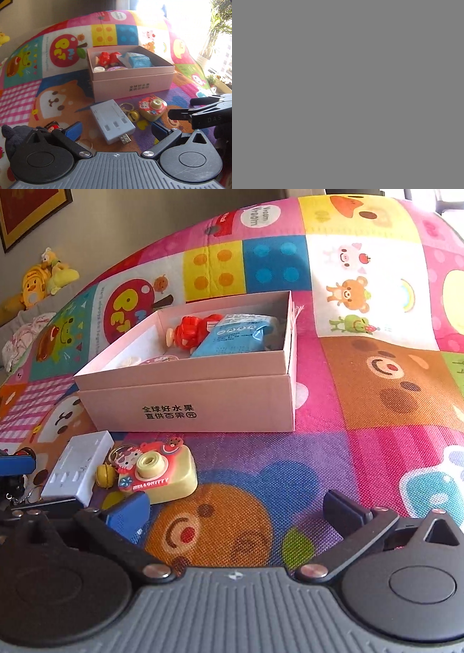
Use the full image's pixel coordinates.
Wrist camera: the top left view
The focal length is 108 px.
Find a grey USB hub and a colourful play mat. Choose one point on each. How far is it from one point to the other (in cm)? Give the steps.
Grey USB hub: at (112, 121), depth ~ 16.7 cm
Colourful play mat: at (58, 90), depth ~ 26.2 cm
Difference across the image ~ 16.1 cm
Depth difference = 26.2 - 16.7 = 9.5 cm
Straight-line distance = sqrt(difference across the image**2 + depth difference**2) = sqrt(16.1**2 + 9.5**2) = 18.7 cm
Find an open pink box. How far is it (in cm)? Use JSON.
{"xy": [130, 85], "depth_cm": 22.4}
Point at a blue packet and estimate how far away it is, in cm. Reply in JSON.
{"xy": [137, 61], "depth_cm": 27.5}
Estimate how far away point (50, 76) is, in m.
0.324
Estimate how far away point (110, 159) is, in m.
0.056
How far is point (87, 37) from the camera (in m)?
0.358
